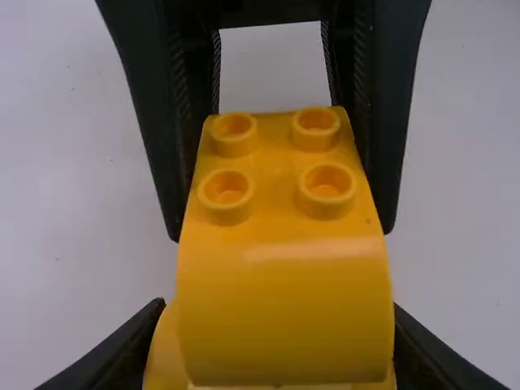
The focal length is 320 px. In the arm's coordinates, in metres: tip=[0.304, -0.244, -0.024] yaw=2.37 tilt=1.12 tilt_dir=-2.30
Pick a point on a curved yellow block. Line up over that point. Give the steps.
Curved yellow block: at (284, 313)
Going straight down, the gripper lands at: (268, 313)
Error right in the image ≈ 0.007 m
Error up in the image ≈ -0.016 m
Image right, in the arm's axes = (cos(yaw), sin(yaw)) = (cos(2.37), sin(2.37)) = (-0.717, 0.697)
Image up, in the arm's axes = (-sin(yaw), cos(yaw)) = (-0.697, -0.717)
Move = error right × image right + error up × image up = 0.007 × (-0.717, 0.697) + (-0.016) × (-0.697, -0.717) = (0.006, 0.016) m
New position = tip + move = (0.304, -0.244) + (0.006, 0.016) = (0.310, -0.228) m
Length of the move = √(0.006² + 0.016²) = 0.017 m
Lined up to begin with (within 0.02 m)? 0.017 < 0.02, so yes
